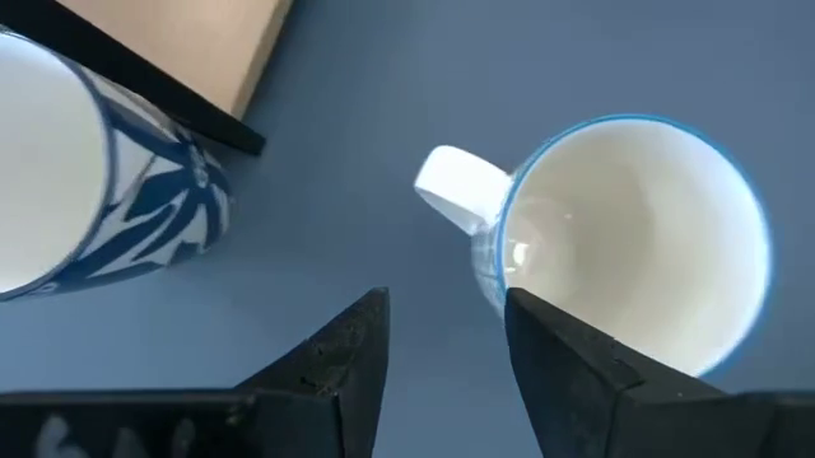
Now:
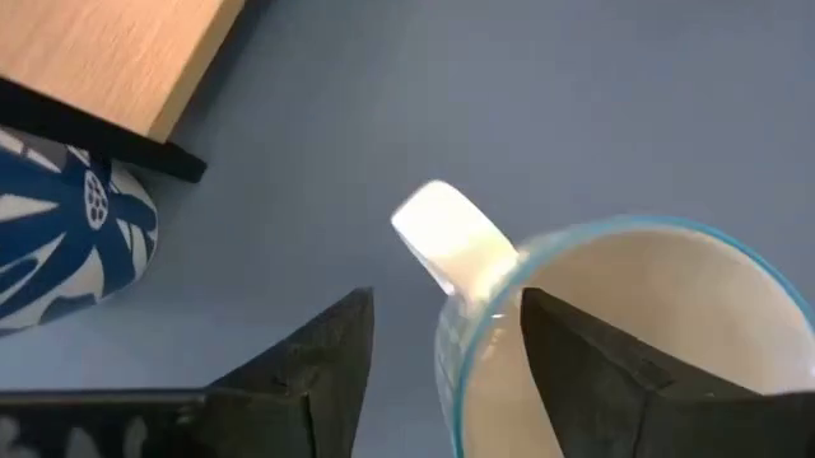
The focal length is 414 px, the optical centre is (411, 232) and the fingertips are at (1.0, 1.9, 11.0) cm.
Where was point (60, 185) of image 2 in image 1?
[176, 153]
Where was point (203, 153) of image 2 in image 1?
[262, 131]
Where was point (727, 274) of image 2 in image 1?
[688, 165]
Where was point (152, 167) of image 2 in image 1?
[227, 143]
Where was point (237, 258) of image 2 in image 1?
[300, 215]
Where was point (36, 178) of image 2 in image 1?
[166, 146]
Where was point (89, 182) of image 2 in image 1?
[194, 152]
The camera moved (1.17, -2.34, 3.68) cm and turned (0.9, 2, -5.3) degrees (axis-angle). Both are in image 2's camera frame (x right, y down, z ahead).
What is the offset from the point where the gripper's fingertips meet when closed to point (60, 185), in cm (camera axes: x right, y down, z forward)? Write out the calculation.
Same point in image 1: (176, 153)
Lens distortion: small
Corrected for the turn = (176, 153) rotated by (-0.9, -2, 5.3) degrees = (166, 136)
Shift in x = 166 − 60 = 106 px
Pixels from centre = 166 − 411 = -245 px
Depth = (focal length × move right − pixels from centre × move ahead) / shift = (414 × 1.17 − (-245) × 3.68) / 106 = (484.38 − (-901.6)) / 106 = 1385.98 / 106 = 13.1 cm
Right of the camera ≈ -11.3 cm
Down from the camera ≈ -1.5 cm
From the fingertips = (right, down, depth) − fingertips = (-11.3, -1.5, 13.1) − (1.0, 1.9, 11.0) = (-12.3, -3.4, 2.1) cm
Between the fingers? no
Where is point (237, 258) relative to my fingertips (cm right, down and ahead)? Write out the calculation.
Same point in image 1: (300, 215)
Lens distortion: small
Corrected for the turn = (300, 215) rotated by (-0.9, -2, 5.3) degrees = (286, 210)
Shift in x = 286 − 237 = 49 px
Pixels from centre = 286 − 411 = -125 px
Depth = (focal length × move right − pixels from centre × move ahead) / shift = (414 × 1.17 − (-125) × 3.68) / 49 = (484.38 − (-460)) / 49 = 944.38 / 49 = 19.3 cm
Right of the camera = (x − centre x) × depth / focal length = (237 − 411) × 19.3 / 414 = -8.1 cm
Down from the camera = (y − centre y) × depth / focal length = (258 − 232) × 19.3 / 414 = 1.2 cm
From the fingertips = (right, down, depth) − fingertips = (-8.1, 1.2, 19.3) − (1.0, 1.9, 11.0) = (-9.1, -0.7, 8.3) cm
Between the fingers? no
